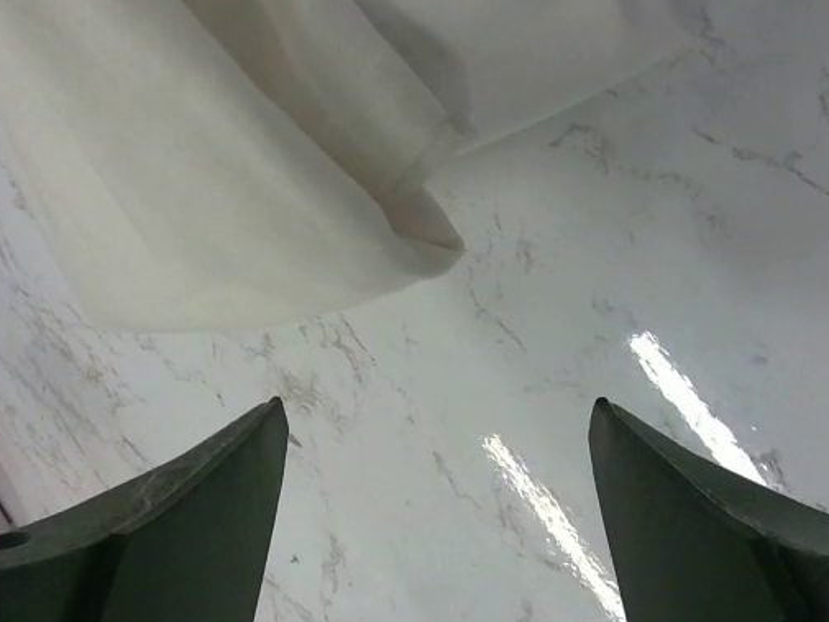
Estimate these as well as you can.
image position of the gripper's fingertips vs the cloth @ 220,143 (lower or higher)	Lower.
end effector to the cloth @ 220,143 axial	3.8 centimetres.
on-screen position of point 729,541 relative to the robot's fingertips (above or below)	Below.
